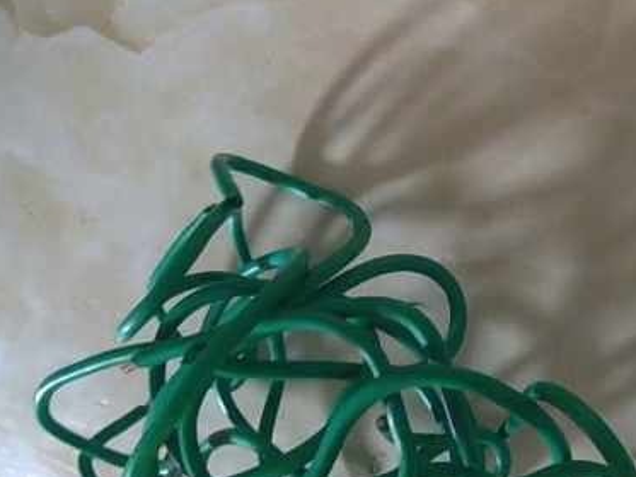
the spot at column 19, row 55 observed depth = 0.17 m
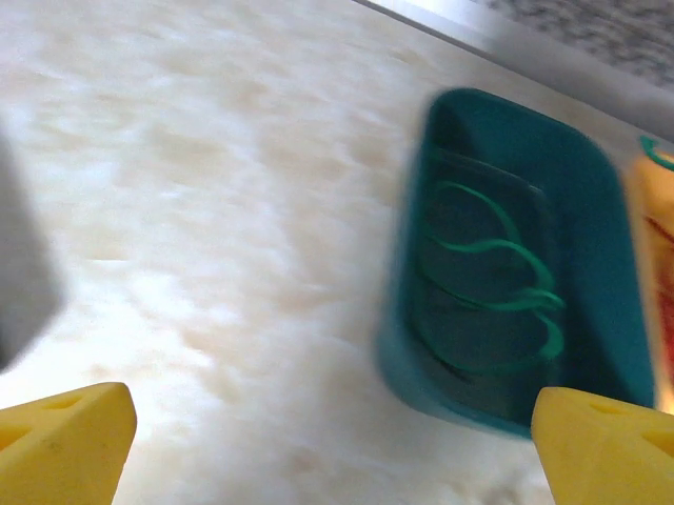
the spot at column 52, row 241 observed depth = 0.25 m
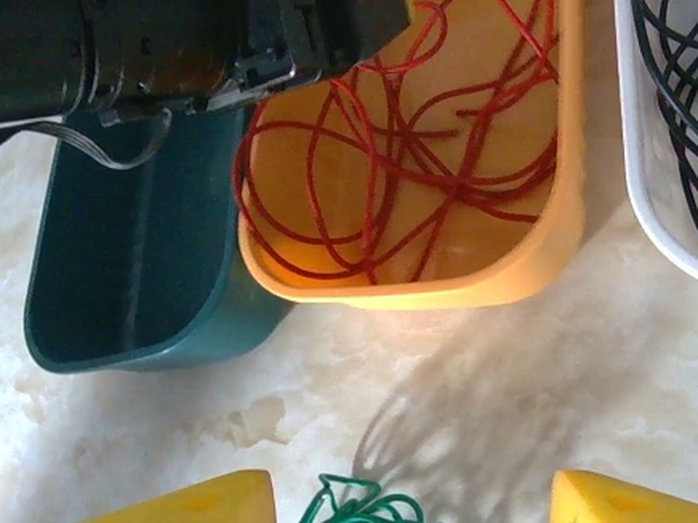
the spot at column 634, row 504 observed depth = 0.07 m
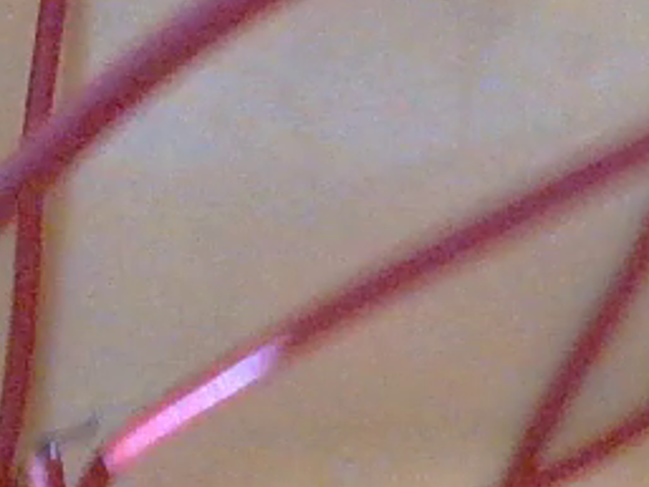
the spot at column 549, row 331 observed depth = 0.13 m
